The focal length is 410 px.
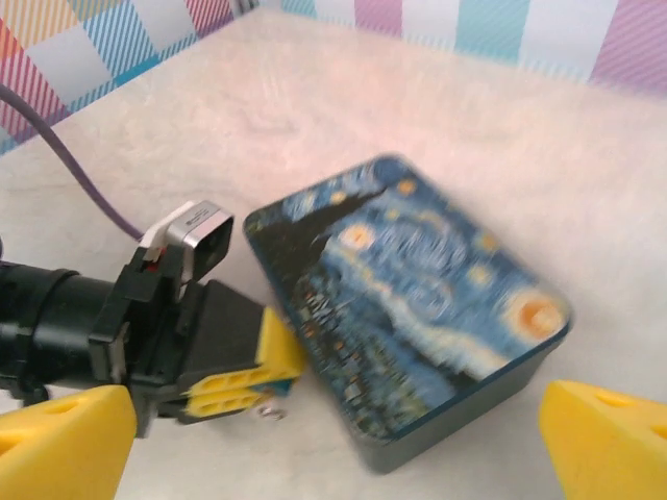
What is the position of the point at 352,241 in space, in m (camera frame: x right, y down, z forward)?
(0.015, -0.007, 0.262)

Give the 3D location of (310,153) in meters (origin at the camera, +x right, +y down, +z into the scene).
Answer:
(-0.020, -0.106, 0.444)

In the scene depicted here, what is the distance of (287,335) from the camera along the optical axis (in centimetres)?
22.8

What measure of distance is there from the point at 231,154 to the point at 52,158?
24.5 cm

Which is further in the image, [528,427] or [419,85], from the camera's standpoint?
[419,85]

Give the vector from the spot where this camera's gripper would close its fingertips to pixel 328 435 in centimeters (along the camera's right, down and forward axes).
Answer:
(-0.1, 8.4, 16.9)

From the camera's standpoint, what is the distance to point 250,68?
58.6cm

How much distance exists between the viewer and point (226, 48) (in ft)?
2.09

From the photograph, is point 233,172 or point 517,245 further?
point 233,172

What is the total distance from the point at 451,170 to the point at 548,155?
0.304ft

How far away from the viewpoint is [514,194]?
0.36 m

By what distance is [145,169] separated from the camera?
470 millimetres

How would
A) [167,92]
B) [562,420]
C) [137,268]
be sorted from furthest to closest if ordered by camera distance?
[167,92], [137,268], [562,420]

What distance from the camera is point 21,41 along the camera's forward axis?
1.818 feet

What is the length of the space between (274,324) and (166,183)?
293 millimetres

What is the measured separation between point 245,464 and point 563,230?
29.8 cm

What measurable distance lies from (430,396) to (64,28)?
0.70 meters

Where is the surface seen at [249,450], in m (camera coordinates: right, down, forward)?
(-0.051, 0.129, 0.264)

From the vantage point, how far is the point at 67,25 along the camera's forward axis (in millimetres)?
584

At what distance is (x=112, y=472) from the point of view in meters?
0.09

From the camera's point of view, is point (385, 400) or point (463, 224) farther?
point (463, 224)

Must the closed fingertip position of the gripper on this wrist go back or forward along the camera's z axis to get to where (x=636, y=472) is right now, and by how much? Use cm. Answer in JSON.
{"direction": "back", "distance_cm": 2.7}

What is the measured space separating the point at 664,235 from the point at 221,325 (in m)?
0.34

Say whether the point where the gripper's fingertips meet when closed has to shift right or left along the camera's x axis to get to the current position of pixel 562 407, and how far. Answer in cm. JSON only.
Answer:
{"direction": "right", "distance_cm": 4.8}

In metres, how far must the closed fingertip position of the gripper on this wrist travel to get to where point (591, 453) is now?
0.05

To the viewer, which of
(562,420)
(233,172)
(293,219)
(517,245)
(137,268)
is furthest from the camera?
(233,172)

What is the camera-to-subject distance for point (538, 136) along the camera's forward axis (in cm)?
40.7
